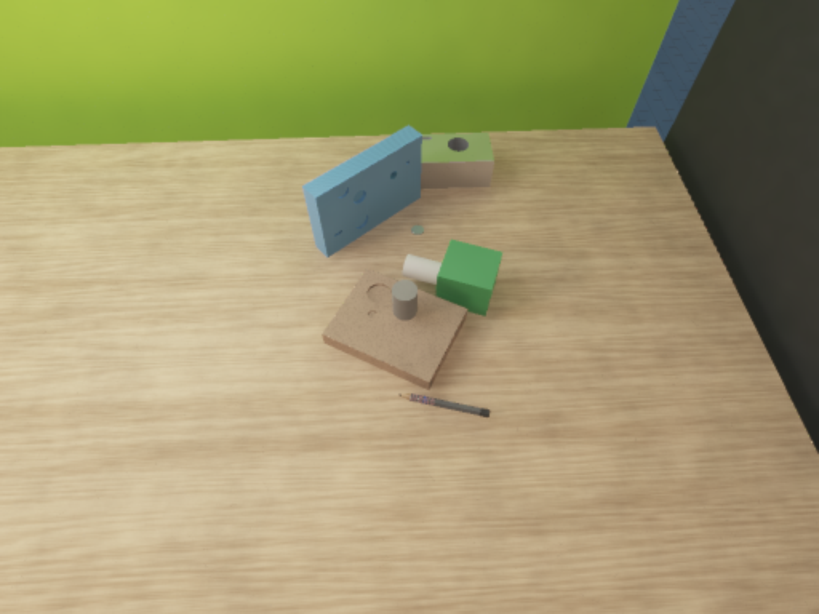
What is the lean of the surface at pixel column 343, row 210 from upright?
0 deg

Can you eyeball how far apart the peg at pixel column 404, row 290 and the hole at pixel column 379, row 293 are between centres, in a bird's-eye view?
4 cm

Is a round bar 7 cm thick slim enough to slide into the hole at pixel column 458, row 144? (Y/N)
N

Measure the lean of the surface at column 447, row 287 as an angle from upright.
1 deg

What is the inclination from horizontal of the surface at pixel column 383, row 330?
0 deg

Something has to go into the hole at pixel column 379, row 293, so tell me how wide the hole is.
3 cm

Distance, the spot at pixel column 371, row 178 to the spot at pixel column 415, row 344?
24 cm

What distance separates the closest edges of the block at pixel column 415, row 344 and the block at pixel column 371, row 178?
7 cm

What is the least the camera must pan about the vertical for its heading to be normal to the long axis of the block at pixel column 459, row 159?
3 deg

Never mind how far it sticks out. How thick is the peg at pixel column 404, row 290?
3 cm

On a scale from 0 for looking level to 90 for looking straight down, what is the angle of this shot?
56 deg

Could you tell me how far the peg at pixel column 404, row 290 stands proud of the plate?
4 cm

